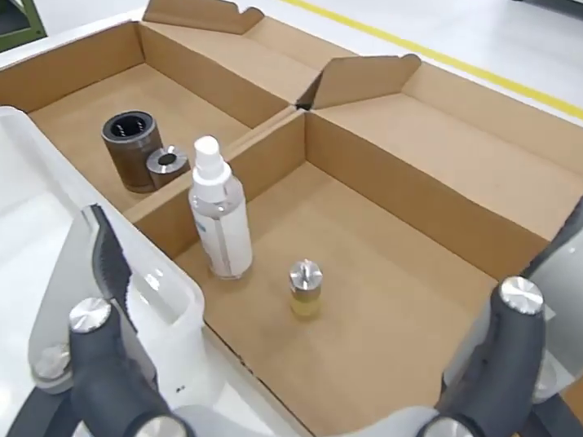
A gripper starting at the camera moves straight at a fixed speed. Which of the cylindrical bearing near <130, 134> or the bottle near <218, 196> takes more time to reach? The cylindrical bearing.
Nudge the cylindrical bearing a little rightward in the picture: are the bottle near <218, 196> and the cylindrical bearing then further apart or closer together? Closer together.
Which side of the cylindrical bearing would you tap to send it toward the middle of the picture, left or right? Left.
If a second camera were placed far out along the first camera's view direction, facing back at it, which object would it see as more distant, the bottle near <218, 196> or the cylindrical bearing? The bottle.
